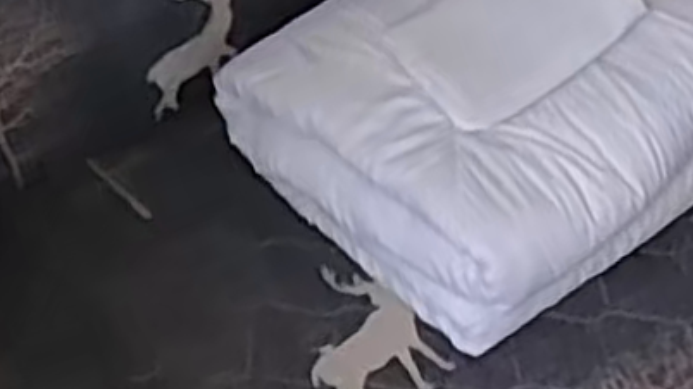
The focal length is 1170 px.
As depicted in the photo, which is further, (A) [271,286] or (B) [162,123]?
(B) [162,123]

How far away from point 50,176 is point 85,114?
9.7 centimetres

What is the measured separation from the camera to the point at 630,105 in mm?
1378

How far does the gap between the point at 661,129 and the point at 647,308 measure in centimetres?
22.0

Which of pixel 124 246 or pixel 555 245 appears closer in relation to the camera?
pixel 555 245

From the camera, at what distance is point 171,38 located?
1626 millimetres

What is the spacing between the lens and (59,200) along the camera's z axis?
1.609 metres

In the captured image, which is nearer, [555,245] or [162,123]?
[555,245]

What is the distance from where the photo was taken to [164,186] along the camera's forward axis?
161.5cm

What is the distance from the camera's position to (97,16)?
1.558m

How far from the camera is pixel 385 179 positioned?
53.96 inches

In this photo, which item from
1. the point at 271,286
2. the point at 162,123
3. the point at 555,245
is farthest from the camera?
the point at 162,123

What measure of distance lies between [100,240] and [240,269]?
7.93 inches

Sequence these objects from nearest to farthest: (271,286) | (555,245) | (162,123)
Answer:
(555,245) < (271,286) < (162,123)

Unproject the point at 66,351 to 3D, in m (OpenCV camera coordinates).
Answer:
(-0.323, 0.182, 1.350)

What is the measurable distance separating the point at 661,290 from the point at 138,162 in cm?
72.1

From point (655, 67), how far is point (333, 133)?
1.289ft

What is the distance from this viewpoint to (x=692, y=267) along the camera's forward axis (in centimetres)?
145.4

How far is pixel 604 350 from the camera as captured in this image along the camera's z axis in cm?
138.5

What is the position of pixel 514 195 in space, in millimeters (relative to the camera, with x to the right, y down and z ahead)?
(188, 1, 1316)

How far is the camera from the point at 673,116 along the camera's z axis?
137.6 cm

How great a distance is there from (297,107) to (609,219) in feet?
1.293

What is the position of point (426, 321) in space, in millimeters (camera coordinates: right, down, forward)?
(97, 153, 1413)
